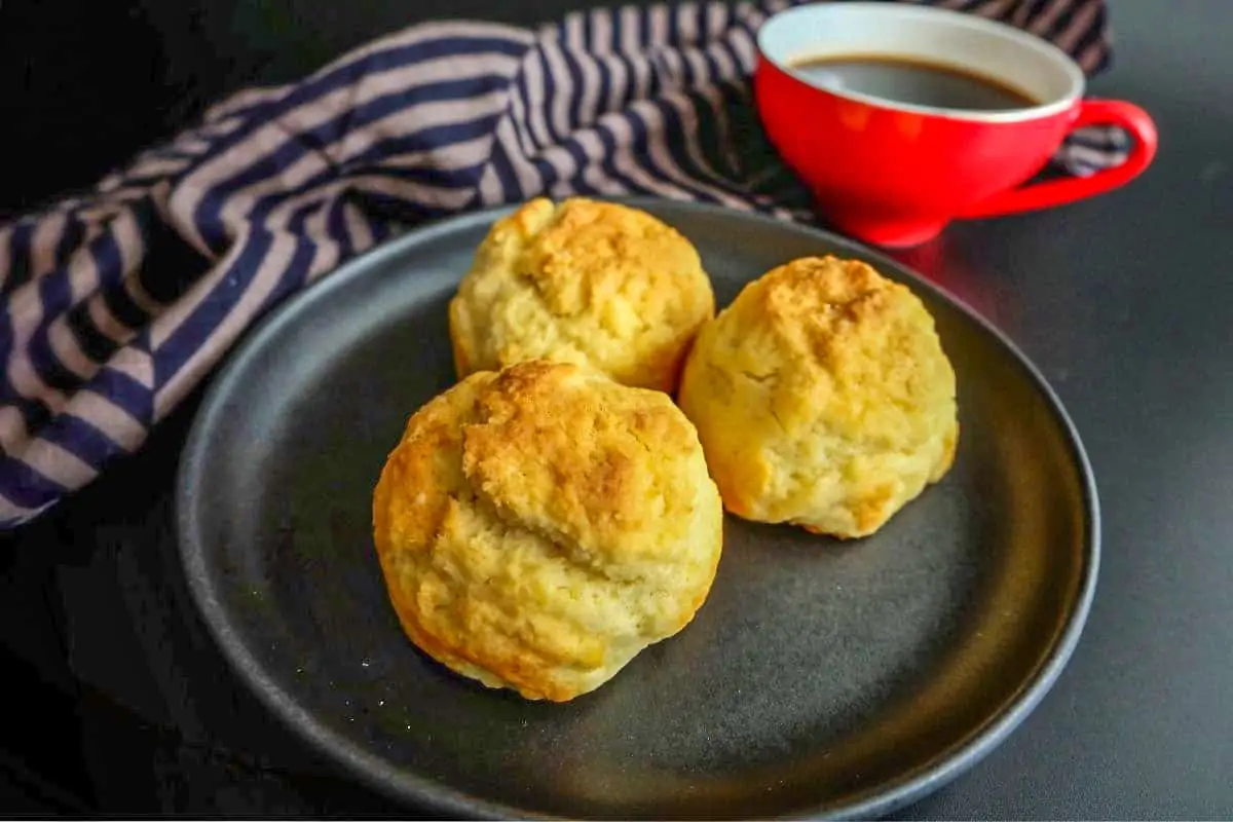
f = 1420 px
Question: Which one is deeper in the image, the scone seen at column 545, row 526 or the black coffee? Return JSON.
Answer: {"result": "black coffee"}

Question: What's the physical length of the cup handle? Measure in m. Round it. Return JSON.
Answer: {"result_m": 0.06}

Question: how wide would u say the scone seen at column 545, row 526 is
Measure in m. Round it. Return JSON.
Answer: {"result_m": 0.07}

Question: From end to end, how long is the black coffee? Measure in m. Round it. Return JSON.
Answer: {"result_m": 0.07}

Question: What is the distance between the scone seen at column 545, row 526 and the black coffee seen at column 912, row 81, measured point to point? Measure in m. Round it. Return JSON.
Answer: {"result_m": 0.20}

